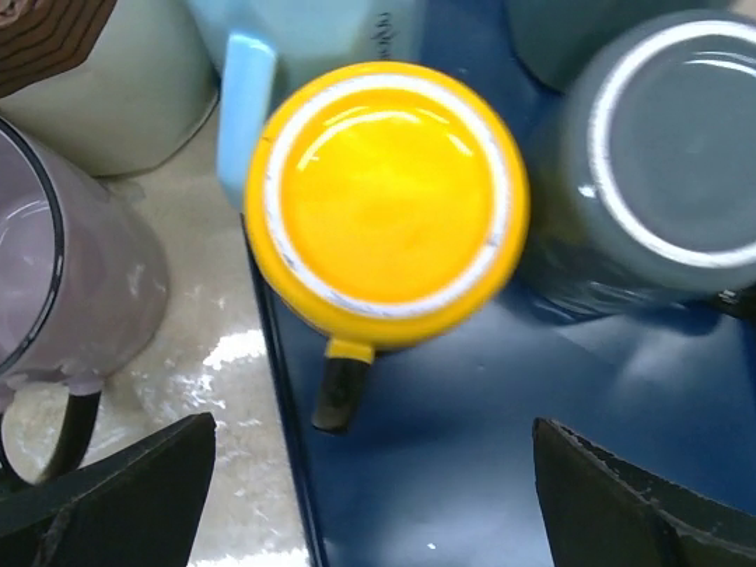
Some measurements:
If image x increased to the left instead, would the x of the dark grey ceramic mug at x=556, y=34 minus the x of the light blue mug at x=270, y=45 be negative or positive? negative
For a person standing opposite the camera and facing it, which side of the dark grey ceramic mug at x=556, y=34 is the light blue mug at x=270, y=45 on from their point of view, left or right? right
